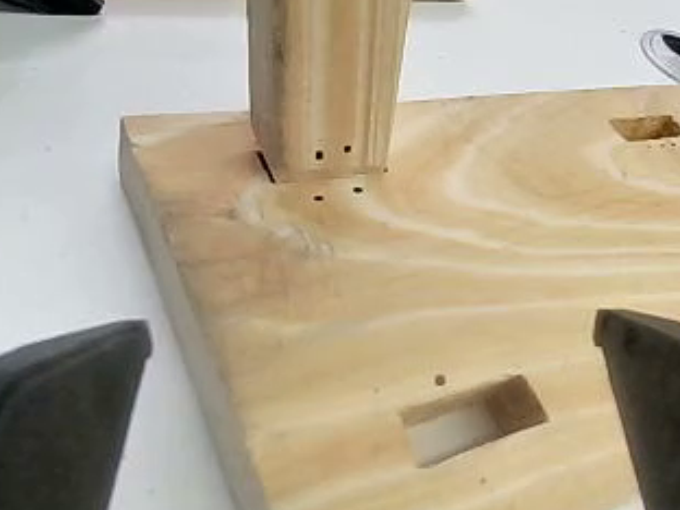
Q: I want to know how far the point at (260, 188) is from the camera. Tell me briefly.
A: Roughly 7.6 inches from the viewpoint.
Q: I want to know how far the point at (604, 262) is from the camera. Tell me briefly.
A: Roughly 7.6 inches from the viewpoint.
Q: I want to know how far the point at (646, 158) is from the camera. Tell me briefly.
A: Roughly 9.5 inches from the viewpoint.
